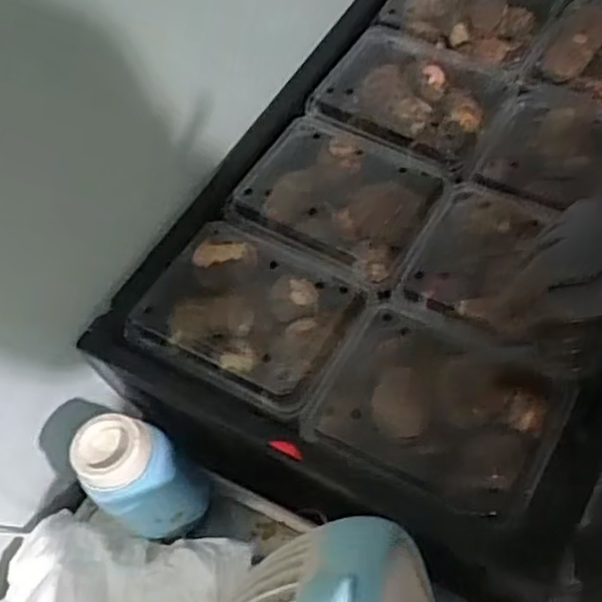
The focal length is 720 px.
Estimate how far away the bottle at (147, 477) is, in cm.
58.0
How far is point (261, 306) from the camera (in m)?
0.575
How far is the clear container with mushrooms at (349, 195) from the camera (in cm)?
64.7
